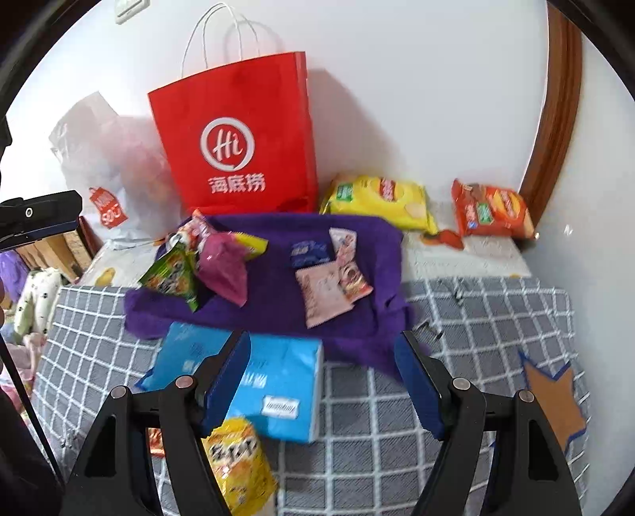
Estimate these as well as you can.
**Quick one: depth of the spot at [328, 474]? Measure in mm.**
162

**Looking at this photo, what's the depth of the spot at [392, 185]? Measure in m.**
0.393

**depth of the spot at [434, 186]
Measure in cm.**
42.9

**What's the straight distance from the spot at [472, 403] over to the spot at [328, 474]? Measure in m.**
0.177

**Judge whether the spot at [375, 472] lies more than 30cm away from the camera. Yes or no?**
No.

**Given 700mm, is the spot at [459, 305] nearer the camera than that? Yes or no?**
Yes.

